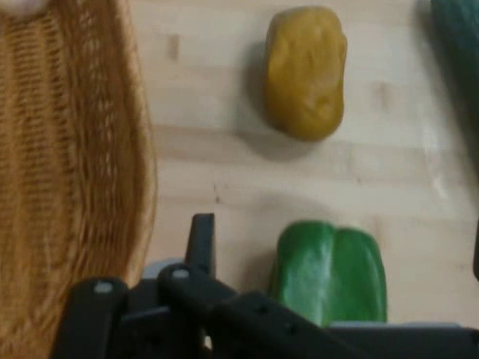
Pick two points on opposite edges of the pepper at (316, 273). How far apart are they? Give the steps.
Actual span ≈ 6.5 cm
Edge pixels: (273, 273), (384, 273)
Apparent span = 384 - 273 = 111 px
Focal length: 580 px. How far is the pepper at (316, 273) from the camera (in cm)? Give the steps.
Distance from the camera = focal length · actual span / apparent span = 580 · 6.5 / 111 = 34.0 cm
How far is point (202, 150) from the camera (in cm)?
40.5
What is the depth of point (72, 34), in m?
0.390
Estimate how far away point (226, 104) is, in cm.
41.9
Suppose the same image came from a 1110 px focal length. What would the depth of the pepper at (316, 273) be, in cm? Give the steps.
Distance from the camera = focal length · actual span / apparent span = 1110 · 6.5 / 111 = 65.0 cm
